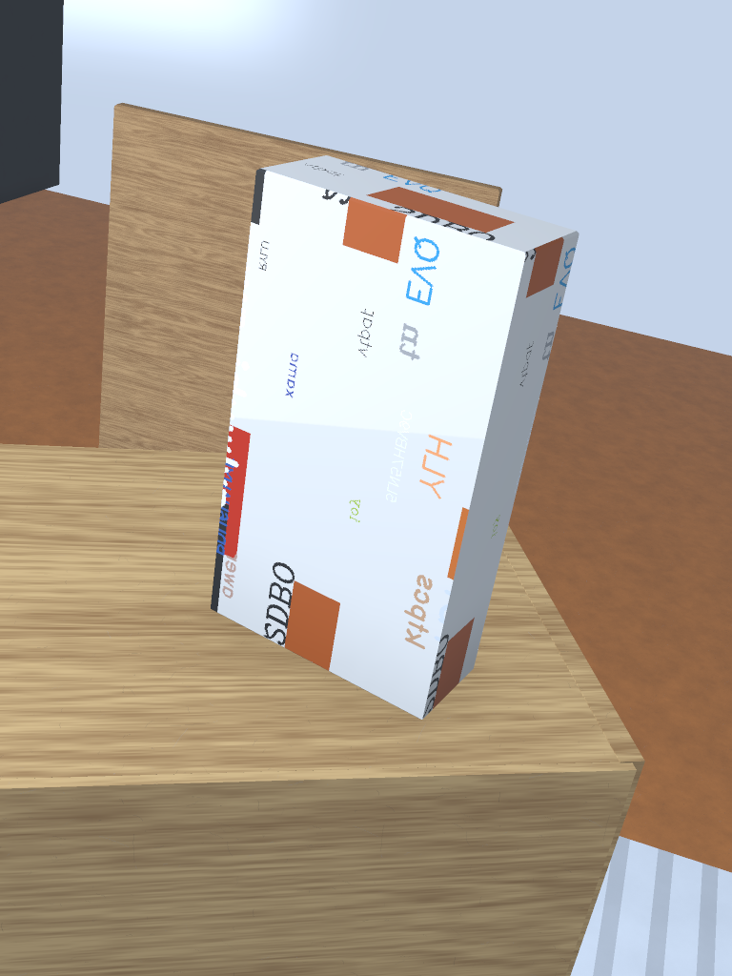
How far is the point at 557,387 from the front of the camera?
420.2 centimetres

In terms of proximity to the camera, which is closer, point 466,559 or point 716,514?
point 466,559

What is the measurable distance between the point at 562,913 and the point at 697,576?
287.1 centimetres

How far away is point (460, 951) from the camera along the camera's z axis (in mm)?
406

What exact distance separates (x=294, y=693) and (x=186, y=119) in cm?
218.4

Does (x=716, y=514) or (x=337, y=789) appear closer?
(x=337, y=789)

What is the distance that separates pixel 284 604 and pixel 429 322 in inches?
4.75

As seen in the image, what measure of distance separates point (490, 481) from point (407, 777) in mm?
95

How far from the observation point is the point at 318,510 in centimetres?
37.6

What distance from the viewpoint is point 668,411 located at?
4163 millimetres

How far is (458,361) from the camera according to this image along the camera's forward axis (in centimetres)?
32.9

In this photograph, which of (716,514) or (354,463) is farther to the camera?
(716,514)

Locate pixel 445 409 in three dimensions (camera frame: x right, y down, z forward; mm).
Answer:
(23, -23, 337)

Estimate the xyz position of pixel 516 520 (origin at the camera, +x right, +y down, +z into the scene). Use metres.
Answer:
(0.426, 0.093, 3.272)

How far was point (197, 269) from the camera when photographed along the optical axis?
8.228ft

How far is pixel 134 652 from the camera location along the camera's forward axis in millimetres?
392

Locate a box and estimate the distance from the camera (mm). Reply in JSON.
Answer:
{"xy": [380, 419], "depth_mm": 351}

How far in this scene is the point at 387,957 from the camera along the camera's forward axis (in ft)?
1.31
